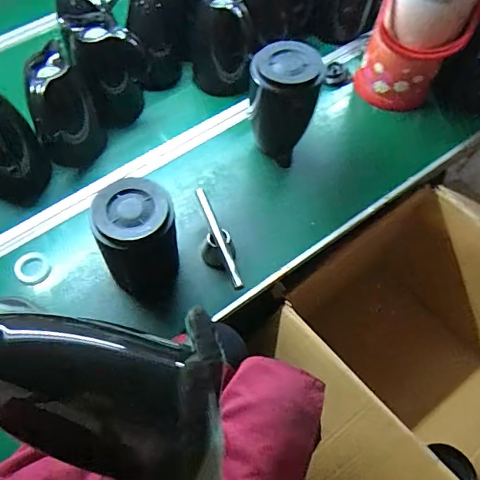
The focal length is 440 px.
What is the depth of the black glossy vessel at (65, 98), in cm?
86.4
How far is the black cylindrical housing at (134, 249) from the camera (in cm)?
72.0
